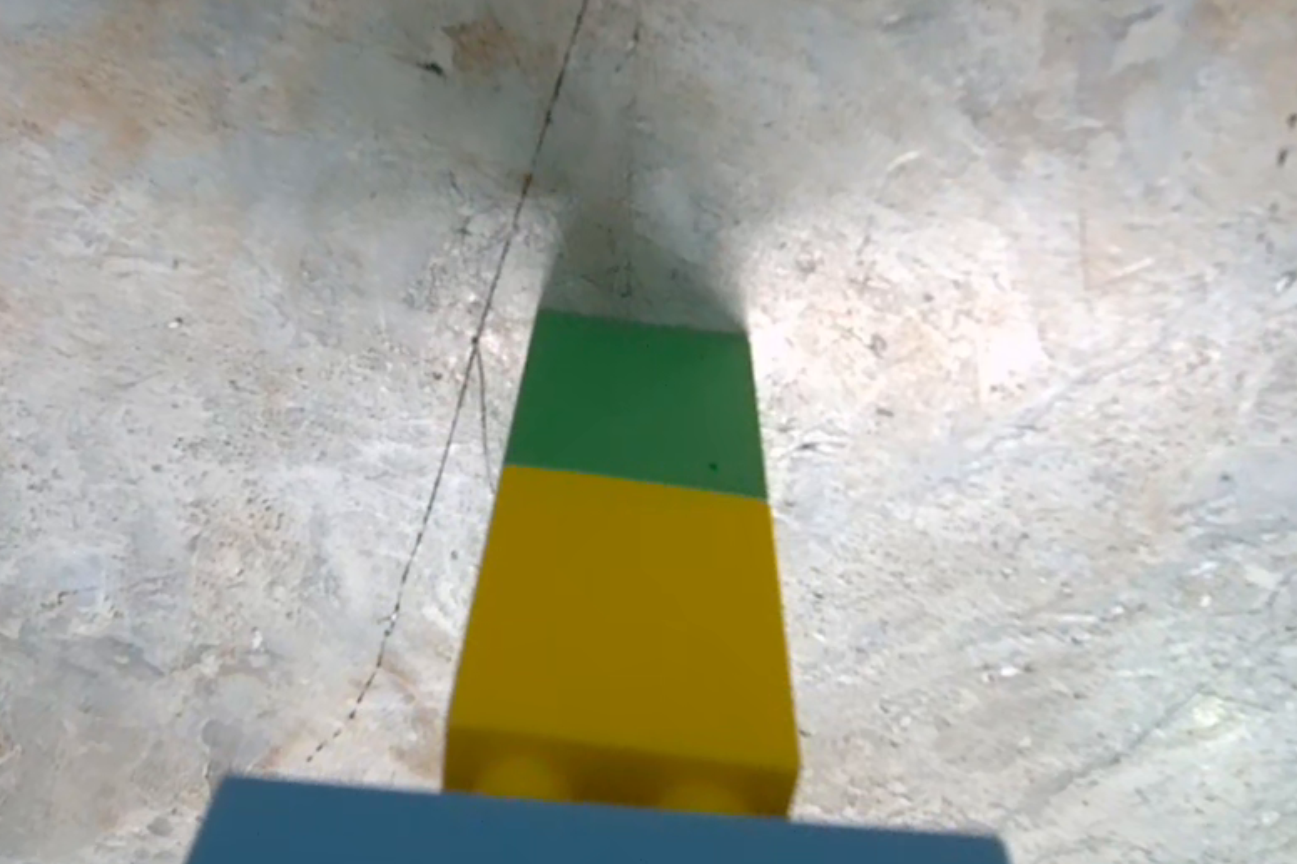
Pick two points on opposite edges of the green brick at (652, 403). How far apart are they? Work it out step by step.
Actual span ≈ 3.0 cm
Opposite edges: (522, 386), (759, 418)
Apparent span = √((759 - 522)² + (418 - 386)²) = 239 px
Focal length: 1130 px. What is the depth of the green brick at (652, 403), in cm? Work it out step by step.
Distance = focal length · actual span / apparent span = 1130 · 3.0 / 239 = 14.2 cm
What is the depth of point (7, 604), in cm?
19.7
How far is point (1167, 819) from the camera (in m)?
0.202
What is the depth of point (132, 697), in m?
0.205
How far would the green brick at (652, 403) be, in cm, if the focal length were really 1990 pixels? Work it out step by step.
Distance = focal length · actual span / apparent span = 1990 · 3.0 / 239 = 25.0 cm
